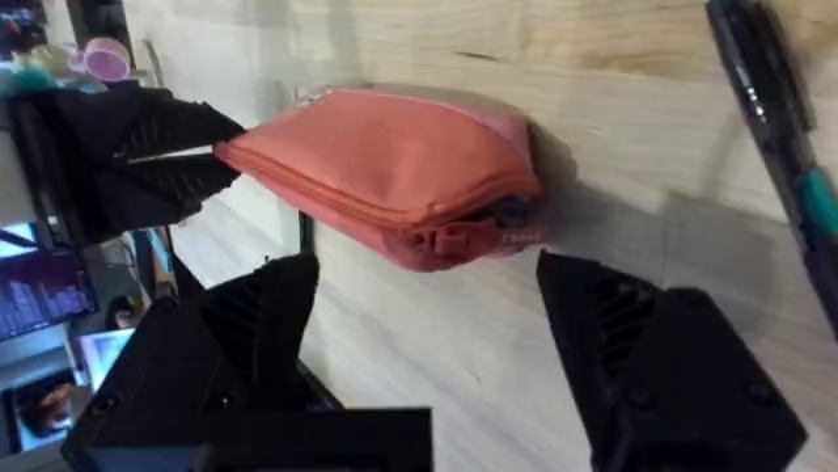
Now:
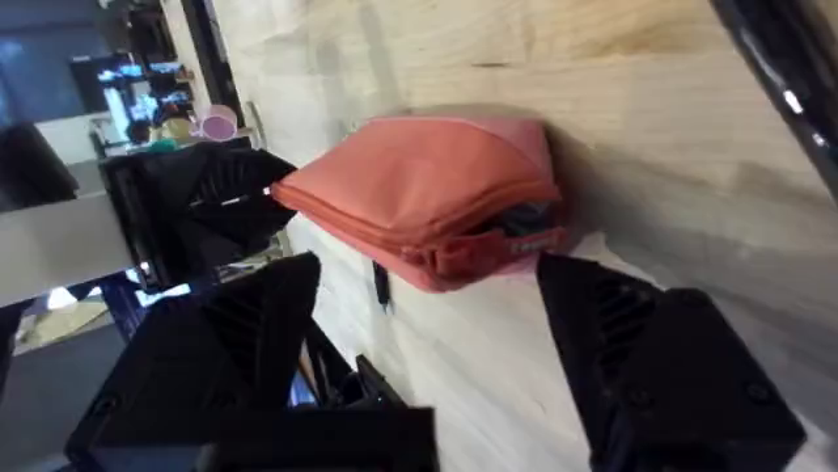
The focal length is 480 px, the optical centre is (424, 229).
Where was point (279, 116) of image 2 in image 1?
[189, 63]
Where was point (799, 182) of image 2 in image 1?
[756, 201]
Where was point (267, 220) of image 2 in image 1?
[207, 182]
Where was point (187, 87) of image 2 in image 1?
[39, 5]
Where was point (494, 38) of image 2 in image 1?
[486, 31]
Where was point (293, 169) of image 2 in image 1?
[241, 130]
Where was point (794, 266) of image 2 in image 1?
[739, 267]
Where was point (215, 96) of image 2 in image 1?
[80, 23]
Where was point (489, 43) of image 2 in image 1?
[479, 35]
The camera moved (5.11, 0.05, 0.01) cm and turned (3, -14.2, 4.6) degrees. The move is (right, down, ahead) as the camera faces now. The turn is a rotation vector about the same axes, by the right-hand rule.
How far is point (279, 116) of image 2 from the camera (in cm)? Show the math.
Same point in image 1: (189, 63)
Lens distortion: small
With the camera's turn undone = (189, 63) rotated by (-3, 14.2, -4.6) degrees = (315, 116)
Parallax in x = 315 − 279 = 36 px
Pixels from centre = 315 − 424 = -109 px
Depth = (focal length × move right − pixels from centre × move ahead) / parallax = (480 × 5.11 − (-109) × 0.01) / 36 = (2452.8 − (-1.09)) / 36 = 2453.89 / 36 = 68.2 cm
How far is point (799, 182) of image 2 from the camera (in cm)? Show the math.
Same point in image 1: (756, 201)
Lens distortion: small
With the camera's turn undone = (756, 201) rotated by (-3, 14.2, -4.6) degrees = (968, 184)
Parallax in x = 968 − 799 = 169 px
Pixels from centre = 968 − 424 = 544 px
Depth = (focal length × move right − pixels from centre × move ahead) / parallax = (480 × 5.11 − 544 × 0.01) / 169 = (2452.8 − 5.44) / 169 = 2447.36 / 169 = 14.5 cm
